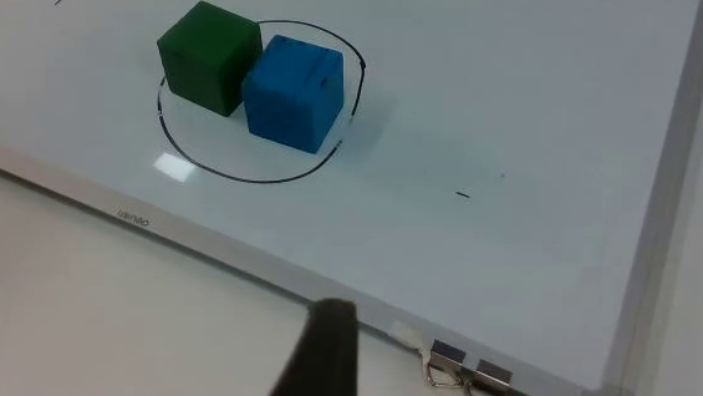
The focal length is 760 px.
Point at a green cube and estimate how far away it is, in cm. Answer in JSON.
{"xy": [210, 57], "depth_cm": 48.8}
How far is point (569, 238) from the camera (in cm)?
45.0
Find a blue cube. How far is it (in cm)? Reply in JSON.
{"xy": [291, 91], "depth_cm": 46.1}
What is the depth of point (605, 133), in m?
0.50
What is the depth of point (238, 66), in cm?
50.1
